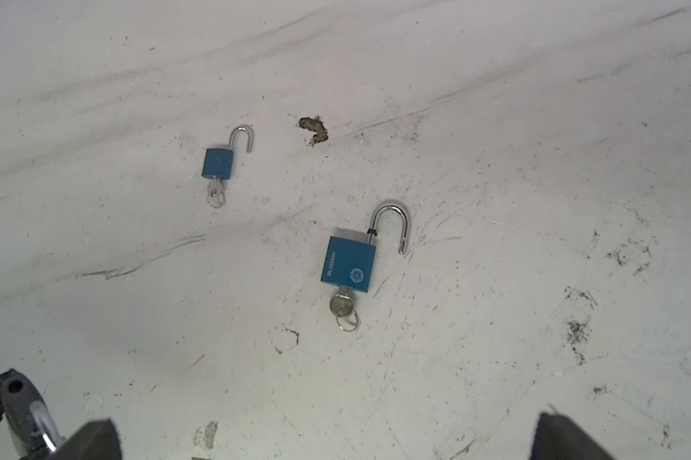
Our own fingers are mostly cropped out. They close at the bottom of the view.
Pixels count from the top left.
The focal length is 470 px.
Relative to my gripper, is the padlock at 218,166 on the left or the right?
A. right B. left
B
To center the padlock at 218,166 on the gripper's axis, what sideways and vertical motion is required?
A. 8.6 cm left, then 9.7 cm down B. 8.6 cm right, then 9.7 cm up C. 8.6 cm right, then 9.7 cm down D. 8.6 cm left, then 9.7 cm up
A
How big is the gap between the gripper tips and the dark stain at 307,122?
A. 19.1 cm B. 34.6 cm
B
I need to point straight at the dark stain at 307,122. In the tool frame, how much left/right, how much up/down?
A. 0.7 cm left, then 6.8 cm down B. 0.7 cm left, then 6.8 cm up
A
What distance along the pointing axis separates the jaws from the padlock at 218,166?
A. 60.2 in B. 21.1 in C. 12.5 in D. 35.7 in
C
